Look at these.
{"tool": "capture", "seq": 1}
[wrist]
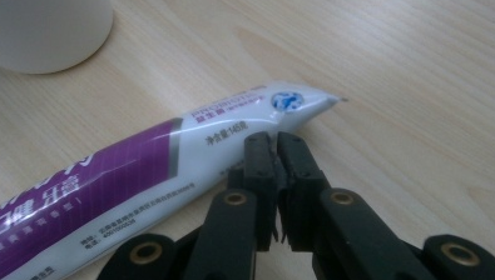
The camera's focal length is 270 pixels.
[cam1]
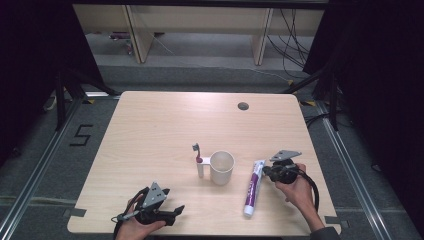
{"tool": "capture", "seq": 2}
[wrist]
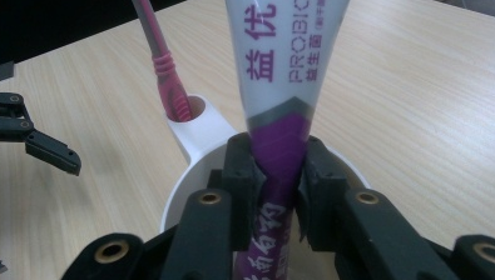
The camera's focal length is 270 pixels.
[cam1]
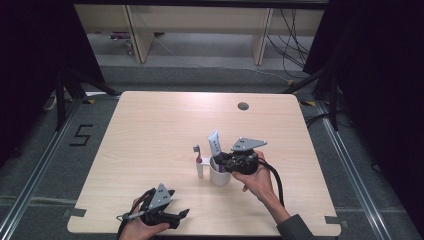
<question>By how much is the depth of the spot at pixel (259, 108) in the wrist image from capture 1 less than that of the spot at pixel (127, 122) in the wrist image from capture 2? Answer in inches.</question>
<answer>7.2 inches</answer>
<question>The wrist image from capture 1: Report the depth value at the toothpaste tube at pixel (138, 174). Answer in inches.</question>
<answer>4.2 inches</answer>
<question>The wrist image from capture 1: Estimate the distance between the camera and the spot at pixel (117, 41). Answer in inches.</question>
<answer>6.1 inches</answer>
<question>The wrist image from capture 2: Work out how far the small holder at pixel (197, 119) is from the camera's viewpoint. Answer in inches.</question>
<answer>5.0 inches</answer>
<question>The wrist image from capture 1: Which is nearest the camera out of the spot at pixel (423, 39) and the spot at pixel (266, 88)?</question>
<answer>the spot at pixel (266, 88)</answer>
